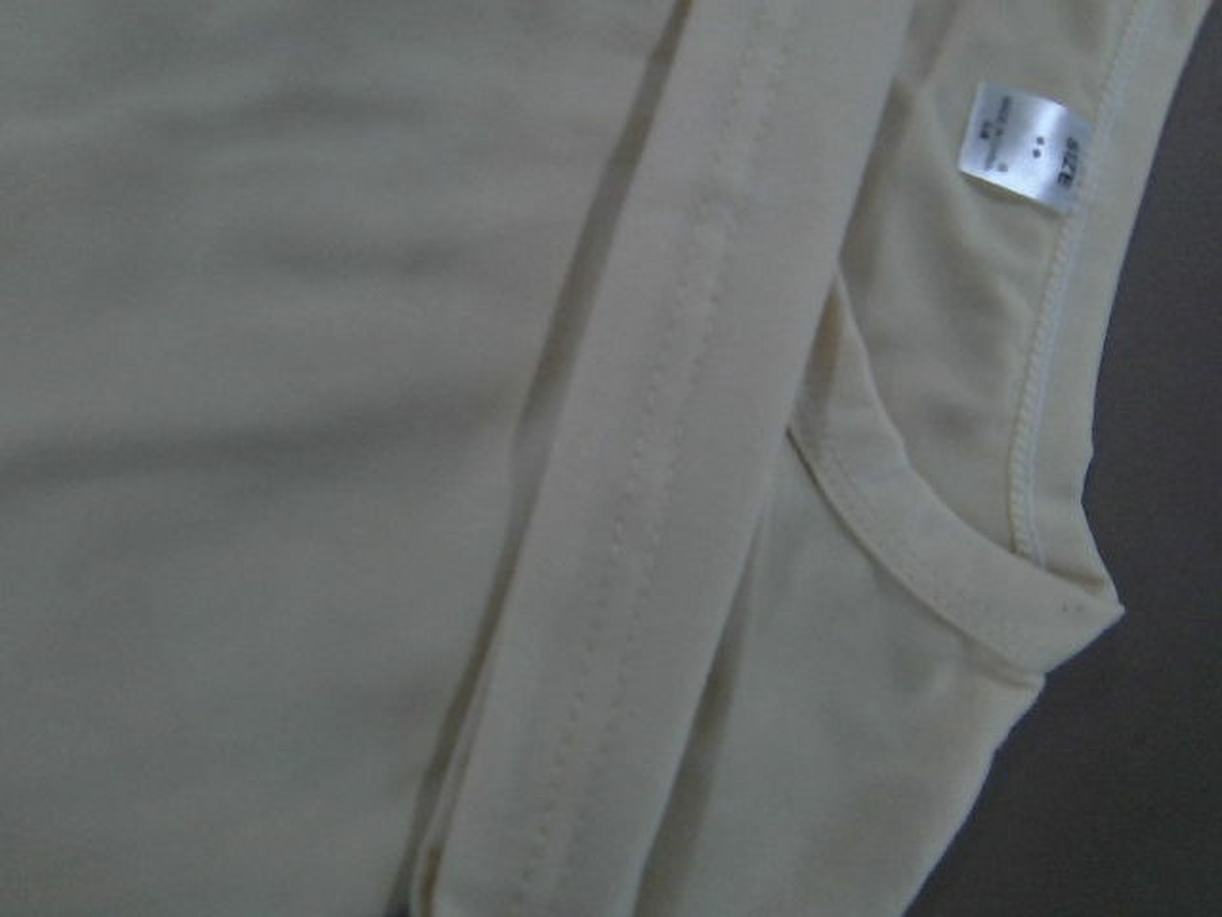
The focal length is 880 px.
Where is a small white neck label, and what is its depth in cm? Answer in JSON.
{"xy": [1024, 142], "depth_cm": 17.3}
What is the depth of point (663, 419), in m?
0.151
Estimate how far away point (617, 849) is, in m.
0.146
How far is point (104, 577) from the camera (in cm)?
13.2
